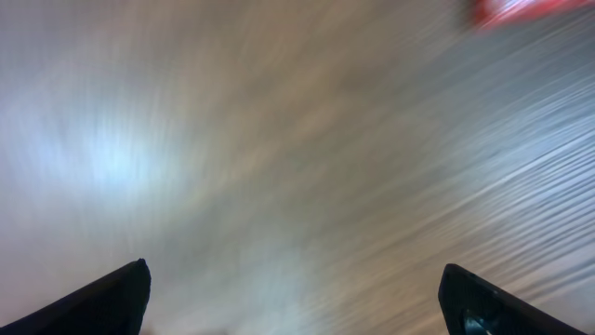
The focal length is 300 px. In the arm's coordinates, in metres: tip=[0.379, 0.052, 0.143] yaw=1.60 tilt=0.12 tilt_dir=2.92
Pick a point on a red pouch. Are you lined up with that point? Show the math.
Red pouch: at (507, 14)
Spot straight below the gripper: (289, 151)
Error right in the picture ~ 0.154 m
Error up in the picture ~ 0.102 m
Picture right, in the arm's axes = (cos(yaw), sin(yaw)) = (cos(1.60), sin(1.60)) = (-0.029, 1.000)
Picture up, in the arm's axes = (-sin(yaw), cos(yaw)) = (-1.000, -0.029)
Move = error right * picture right + error up * picture up = 0.154 * (-0.029, 1.000) + 0.102 * (-1.000, -0.029) = (-0.106, 0.151) m
Target = tip + move = (0.379, 0.052) + (-0.106, 0.151) = (0.273, 0.203) m
Length of the move = sqrt((-0.106)**2 + 0.151**2) = 0.184 m
Lined up (within 0.02 m)? 0.184 >= 0.02, so no
